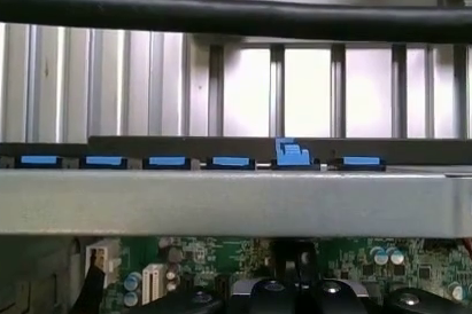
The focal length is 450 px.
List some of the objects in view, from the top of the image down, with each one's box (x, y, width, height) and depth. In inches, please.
blue plastic clip: [276, 139, 35, 27], 6.1 in
blue plastic clip: [85, 156, 39, 11], 5.5 in
blue plastic clip: [21, 156, 38, 10], 5.5 in
blue plastic clip: [342, 156, 42, 10], 5.6 in
blue plastic clip: [147, 156, 40, 11], 5.6 in
blue plastic clip: [211, 157, 39, 10], 5.6 in

